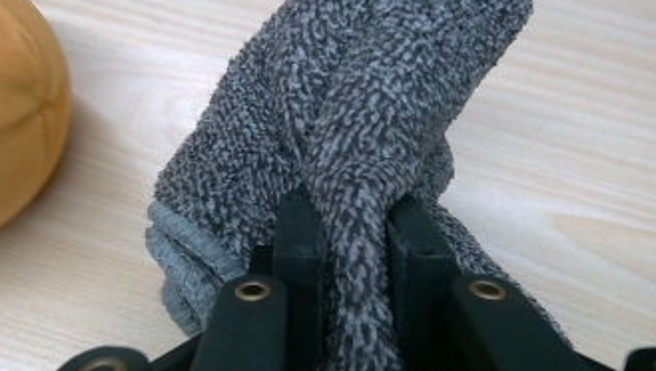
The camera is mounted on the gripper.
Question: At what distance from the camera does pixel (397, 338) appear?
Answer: Roughly 77 mm.

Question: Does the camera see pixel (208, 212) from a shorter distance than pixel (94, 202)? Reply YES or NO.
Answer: YES.

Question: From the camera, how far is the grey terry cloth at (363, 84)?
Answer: It's 94 mm away.

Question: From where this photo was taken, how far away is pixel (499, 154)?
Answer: Estimated at 194 mm.

